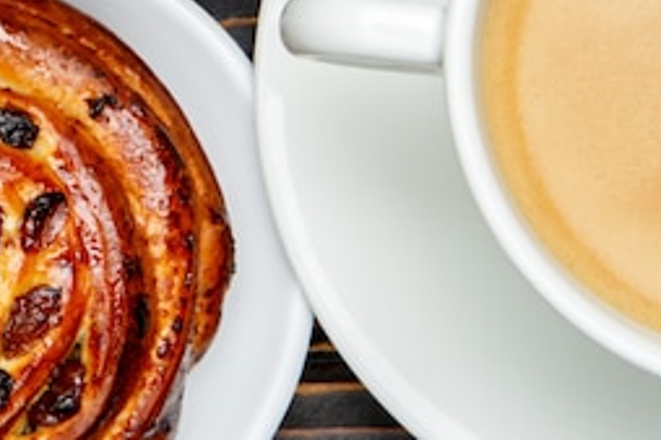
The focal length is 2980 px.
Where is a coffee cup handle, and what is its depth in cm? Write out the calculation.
Pixel: (363, 32)
Edge pixels: (279, 22), (441, 40)
Size in the image = √((441 - 279)² + (40 - 22)²) = 163 px
Physical size ≈ 2.4 cm
Distance from the camera = focal length × physical size / size in the image = 2980 × 2.4 / 163 = 43.9 cm
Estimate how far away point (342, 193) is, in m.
0.495
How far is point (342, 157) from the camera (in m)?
0.495
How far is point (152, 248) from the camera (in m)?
0.499
